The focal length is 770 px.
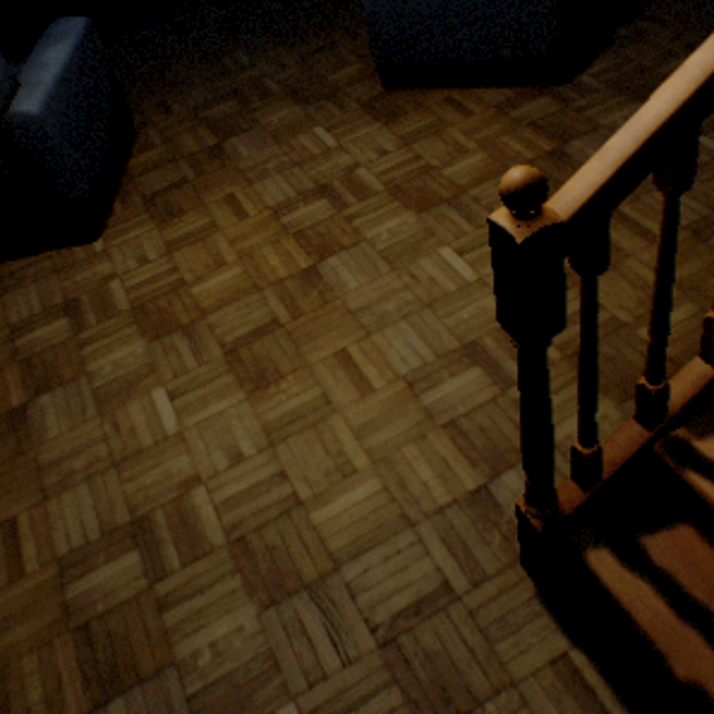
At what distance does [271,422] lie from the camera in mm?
2681

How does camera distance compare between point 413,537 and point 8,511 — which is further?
point 8,511

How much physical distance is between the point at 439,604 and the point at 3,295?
243cm

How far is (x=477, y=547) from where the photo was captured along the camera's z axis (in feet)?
7.39

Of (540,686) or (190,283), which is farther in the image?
(190,283)

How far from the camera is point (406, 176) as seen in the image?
349cm

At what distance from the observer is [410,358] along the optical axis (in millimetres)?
2756

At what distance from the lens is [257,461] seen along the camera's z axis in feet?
8.48

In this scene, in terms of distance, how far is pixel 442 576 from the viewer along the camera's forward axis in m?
2.22

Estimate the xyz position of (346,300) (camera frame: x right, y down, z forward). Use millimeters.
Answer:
(-46, -235, 3013)

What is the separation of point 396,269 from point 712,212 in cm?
124

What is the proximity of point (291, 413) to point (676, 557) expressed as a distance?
128 cm

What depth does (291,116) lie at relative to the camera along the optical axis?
4.05m

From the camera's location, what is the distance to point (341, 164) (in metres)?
3.65

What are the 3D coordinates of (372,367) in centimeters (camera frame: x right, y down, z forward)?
(5, 2, 276)

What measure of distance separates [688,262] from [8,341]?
8.98 ft

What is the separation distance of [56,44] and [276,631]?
2789 millimetres

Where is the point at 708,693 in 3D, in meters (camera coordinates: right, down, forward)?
(0.74, 0.70, 1.75)

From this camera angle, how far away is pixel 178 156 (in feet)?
13.1

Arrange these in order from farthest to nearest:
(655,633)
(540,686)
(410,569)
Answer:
(410,569)
(540,686)
(655,633)

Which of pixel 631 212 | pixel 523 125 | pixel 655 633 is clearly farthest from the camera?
pixel 523 125

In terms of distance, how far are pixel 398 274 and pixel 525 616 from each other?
141 cm

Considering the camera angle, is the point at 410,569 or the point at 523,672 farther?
the point at 410,569
